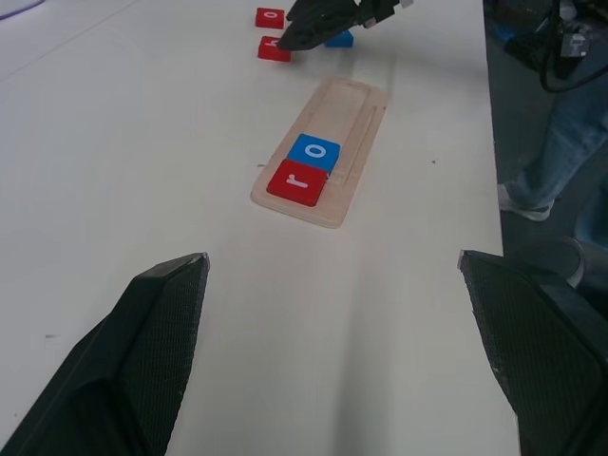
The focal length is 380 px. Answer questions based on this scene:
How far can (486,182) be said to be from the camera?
25.7 cm

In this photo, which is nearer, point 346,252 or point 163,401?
point 163,401

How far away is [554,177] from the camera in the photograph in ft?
3.427

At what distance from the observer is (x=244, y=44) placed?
34.2cm

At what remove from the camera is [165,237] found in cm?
19.8

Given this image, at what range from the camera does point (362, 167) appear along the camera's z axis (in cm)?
24.7

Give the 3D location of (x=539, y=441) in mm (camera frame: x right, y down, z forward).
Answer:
(45, 40, 70)

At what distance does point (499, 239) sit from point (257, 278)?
146 millimetres

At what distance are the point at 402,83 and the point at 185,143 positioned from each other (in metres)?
0.198

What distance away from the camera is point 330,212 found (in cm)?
21.7

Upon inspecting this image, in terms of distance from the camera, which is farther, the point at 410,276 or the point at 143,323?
the point at 410,276

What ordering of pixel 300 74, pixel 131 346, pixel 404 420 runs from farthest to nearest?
pixel 300 74, pixel 404 420, pixel 131 346

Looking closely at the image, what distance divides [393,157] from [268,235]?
11.3 centimetres

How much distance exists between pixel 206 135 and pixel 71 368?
216 mm

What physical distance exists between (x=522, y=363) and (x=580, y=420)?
0.015 m

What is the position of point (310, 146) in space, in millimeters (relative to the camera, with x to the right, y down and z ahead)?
(5, -56, 246)

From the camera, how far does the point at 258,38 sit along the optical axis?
35.2cm

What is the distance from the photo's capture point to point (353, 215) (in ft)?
0.731

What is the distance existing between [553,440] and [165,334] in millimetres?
74

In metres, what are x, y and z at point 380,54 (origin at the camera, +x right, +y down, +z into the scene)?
(0.075, -0.171, 0.358)

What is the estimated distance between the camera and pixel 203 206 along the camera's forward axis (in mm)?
215

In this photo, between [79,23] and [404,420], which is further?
[79,23]

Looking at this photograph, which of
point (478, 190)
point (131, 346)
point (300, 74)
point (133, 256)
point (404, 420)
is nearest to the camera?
point (131, 346)
